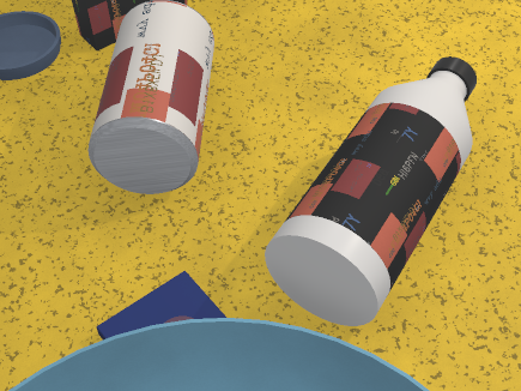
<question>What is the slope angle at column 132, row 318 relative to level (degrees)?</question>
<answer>Around 0 degrees</answer>
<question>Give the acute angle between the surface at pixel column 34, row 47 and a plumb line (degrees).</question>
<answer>Around 90 degrees</answer>
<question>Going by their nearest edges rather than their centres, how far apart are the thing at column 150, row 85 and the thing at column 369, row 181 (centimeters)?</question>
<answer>Around 7.2 centimeters</answer>
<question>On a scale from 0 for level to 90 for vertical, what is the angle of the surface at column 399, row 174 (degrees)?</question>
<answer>Around 24 degrees</answer>
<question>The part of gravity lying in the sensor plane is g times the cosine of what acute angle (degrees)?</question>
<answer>Around 49 degrees</answer>
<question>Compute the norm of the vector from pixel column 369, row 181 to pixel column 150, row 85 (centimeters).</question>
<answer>Around 14.7 centimeters</answer>
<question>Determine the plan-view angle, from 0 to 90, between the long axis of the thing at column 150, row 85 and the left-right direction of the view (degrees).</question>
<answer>Around 87 degrees</answer>
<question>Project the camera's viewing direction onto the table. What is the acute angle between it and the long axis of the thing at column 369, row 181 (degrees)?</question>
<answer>Around 33 degrees</answer>
